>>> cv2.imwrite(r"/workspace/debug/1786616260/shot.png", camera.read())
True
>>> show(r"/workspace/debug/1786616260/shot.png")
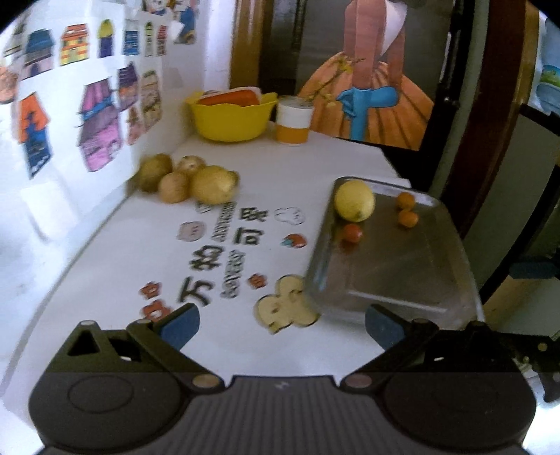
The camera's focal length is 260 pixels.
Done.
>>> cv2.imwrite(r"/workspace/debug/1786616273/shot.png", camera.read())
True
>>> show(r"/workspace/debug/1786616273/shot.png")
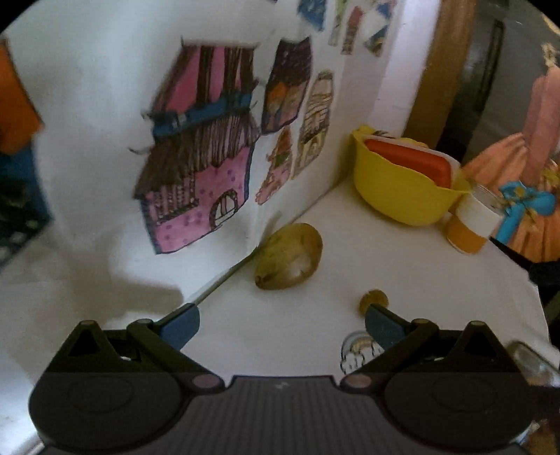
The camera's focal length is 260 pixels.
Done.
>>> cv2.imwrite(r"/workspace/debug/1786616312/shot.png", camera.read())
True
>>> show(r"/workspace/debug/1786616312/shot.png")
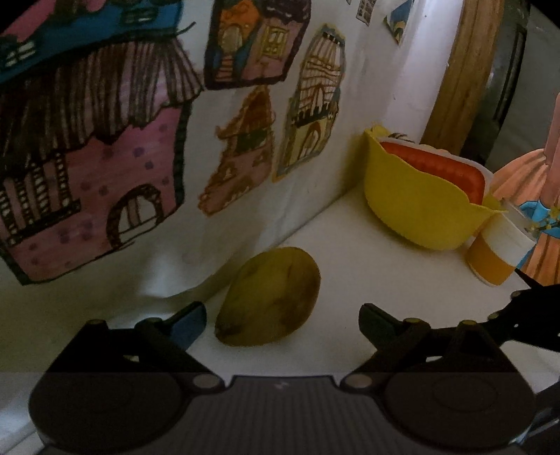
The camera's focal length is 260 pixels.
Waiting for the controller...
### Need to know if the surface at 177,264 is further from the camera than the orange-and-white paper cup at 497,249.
No

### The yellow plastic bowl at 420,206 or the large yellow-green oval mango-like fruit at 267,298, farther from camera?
yellow plastic bowl

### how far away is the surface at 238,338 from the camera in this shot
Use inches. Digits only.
5.2

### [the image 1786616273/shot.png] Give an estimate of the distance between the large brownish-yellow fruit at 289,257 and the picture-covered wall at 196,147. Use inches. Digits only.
4.8

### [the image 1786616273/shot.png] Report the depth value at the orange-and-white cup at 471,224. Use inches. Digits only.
12.8

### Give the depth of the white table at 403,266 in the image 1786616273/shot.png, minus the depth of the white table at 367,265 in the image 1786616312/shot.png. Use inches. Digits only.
2.2

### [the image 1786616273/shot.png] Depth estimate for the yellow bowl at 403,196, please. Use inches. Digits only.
12.5

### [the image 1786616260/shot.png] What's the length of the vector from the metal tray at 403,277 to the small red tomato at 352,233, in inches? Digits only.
3.2

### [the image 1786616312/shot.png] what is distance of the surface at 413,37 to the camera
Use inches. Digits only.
11.3

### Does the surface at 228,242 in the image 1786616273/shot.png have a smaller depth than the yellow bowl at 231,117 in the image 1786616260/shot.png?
Yes

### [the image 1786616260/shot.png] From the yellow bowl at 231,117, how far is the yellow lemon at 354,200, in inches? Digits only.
12.0

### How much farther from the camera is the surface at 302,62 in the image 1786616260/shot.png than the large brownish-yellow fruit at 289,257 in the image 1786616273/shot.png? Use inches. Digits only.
20.2

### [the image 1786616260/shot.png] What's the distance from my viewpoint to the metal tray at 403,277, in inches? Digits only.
11.0

